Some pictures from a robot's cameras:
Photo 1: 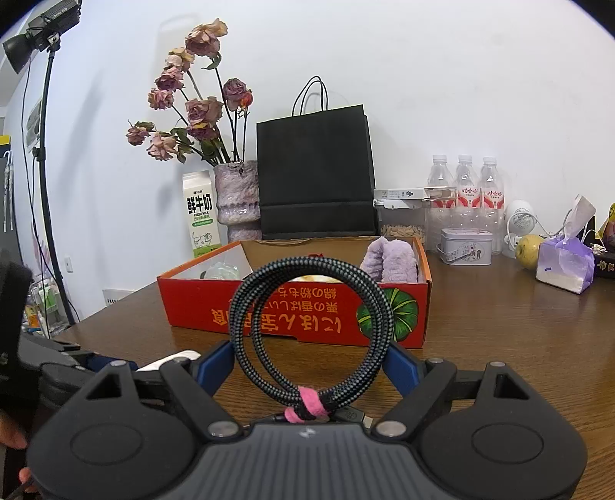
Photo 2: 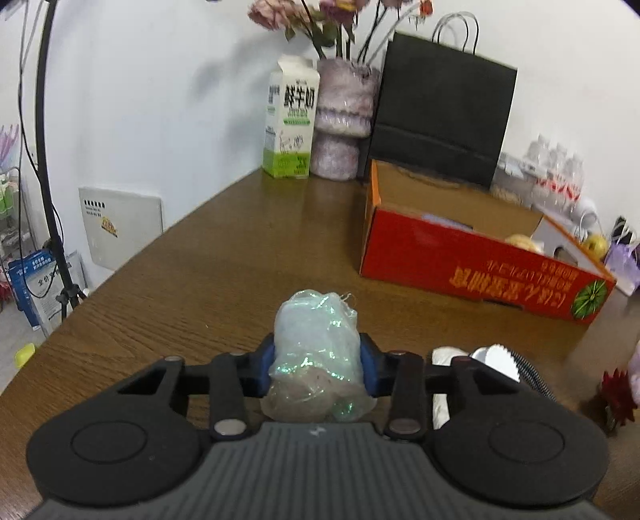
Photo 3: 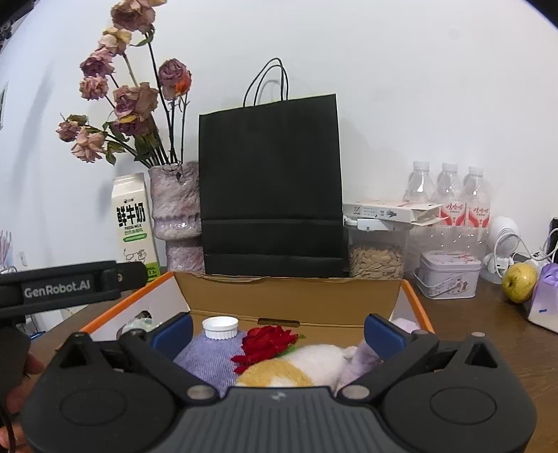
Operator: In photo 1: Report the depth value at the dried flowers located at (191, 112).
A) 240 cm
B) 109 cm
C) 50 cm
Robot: C) 50 cm
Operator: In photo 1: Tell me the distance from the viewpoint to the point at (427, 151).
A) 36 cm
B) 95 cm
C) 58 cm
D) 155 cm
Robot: C) 58 cm
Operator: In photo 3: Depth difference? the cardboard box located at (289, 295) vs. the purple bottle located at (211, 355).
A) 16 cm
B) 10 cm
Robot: B) 10 cm
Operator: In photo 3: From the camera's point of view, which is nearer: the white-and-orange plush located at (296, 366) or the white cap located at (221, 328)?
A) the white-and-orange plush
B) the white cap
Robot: A) the white-and-orange plush
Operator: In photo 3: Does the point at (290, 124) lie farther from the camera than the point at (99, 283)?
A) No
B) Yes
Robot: B) Yes
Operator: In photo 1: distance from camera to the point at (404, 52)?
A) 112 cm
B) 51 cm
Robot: B) 51 cm
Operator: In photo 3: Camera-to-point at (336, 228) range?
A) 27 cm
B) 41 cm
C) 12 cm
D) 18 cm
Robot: B) 41 cm
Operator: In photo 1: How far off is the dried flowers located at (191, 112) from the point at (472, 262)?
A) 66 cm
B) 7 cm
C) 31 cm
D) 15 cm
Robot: A) 66 cm
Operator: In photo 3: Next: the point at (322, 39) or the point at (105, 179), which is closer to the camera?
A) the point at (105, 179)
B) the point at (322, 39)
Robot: B) the point at (322, 39)
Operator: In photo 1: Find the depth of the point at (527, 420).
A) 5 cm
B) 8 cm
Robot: A) 5 cm
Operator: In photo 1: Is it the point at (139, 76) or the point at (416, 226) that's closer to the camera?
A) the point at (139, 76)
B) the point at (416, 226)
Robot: B) the point at (416, 226)
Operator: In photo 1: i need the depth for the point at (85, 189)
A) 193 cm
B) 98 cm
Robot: B) 98 cm
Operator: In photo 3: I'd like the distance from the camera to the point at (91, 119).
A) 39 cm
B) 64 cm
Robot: B) 64 cm
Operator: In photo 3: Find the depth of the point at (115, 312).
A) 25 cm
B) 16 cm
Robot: A) 25 cm
